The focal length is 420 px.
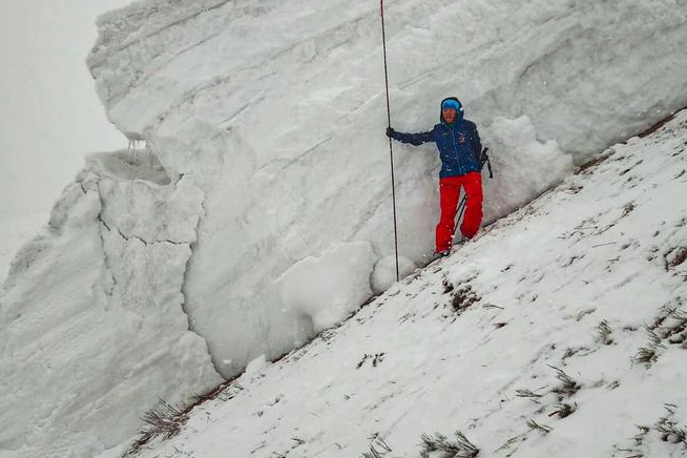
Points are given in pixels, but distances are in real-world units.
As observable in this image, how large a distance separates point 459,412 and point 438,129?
4576 millimetres

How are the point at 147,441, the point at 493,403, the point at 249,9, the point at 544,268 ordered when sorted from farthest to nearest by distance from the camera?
1. the point at 249,9
2. the point at 147,441
3. the point at 544,268
4. the point at 493,403

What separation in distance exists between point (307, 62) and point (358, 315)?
153 inches

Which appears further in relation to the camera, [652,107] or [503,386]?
[652,107]

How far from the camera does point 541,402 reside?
2136 mm

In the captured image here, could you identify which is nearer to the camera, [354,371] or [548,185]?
[354,371]

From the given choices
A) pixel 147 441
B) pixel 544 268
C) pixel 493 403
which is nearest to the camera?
pixel 493 403

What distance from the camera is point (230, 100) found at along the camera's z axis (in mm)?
6409

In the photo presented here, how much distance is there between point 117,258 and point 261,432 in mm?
3982

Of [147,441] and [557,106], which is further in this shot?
[557,106]

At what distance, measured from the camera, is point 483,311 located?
11.5ft

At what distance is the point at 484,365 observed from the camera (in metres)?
2.74

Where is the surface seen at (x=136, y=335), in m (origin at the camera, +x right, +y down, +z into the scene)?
(-3.06, 1.58, 6.24)

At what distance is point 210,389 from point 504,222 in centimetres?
497

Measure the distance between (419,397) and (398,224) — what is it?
389cm

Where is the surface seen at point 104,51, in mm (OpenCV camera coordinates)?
(-3689, -2734, 6527)

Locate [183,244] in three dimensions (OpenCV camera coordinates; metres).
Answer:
(-2.41, 0.23, 6.36)

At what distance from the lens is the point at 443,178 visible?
247 inches

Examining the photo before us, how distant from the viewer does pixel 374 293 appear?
633 cm

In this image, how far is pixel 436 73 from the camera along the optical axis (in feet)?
21.2

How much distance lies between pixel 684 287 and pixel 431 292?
2618mm

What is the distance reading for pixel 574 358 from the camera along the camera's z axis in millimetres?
2310

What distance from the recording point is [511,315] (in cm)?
319
